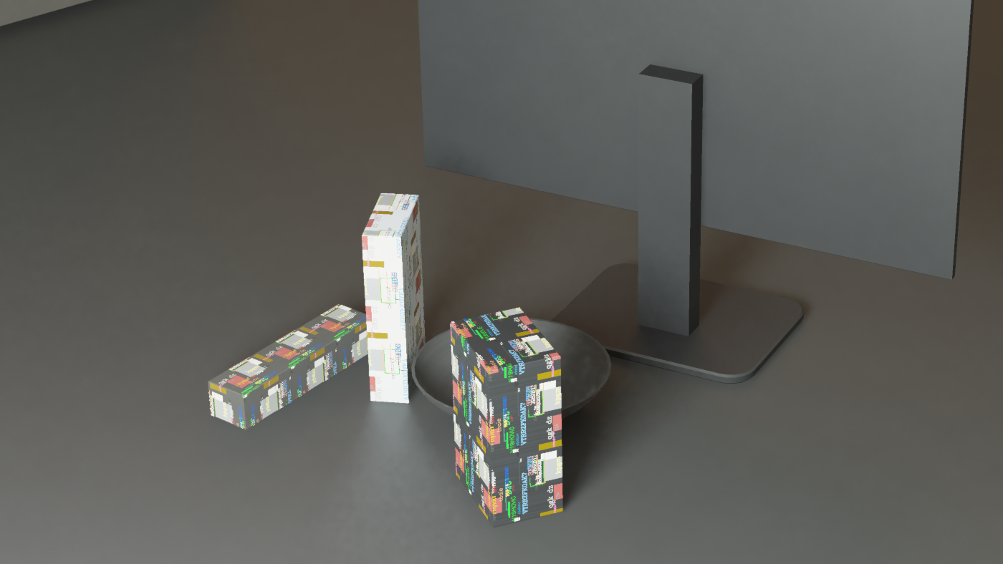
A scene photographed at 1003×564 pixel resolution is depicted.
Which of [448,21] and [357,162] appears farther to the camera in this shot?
[357,162]

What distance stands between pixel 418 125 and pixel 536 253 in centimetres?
35.3

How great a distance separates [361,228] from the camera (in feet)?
9.026

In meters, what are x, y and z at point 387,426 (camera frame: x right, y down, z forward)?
(-0.106, 0.136, 2.390)

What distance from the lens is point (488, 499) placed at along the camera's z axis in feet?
7.323

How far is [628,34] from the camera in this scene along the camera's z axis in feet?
7.944

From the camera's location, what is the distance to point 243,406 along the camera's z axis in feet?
7.803

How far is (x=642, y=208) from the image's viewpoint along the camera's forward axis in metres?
2.468

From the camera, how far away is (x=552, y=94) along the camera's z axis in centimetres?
249.4

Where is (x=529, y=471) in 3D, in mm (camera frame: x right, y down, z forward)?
(24, 165, 2223)

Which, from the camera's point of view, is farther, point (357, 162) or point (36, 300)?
point (357, 162)

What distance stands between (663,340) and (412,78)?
72.3 cm

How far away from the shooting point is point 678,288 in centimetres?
248.8

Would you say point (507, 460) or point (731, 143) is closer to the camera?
point (507, 460)

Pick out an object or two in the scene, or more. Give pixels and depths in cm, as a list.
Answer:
- monitor [711, 143]: 243.0 cm

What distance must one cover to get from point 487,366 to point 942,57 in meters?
0.497

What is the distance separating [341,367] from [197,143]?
0.565 meters

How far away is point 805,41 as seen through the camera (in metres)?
2.333
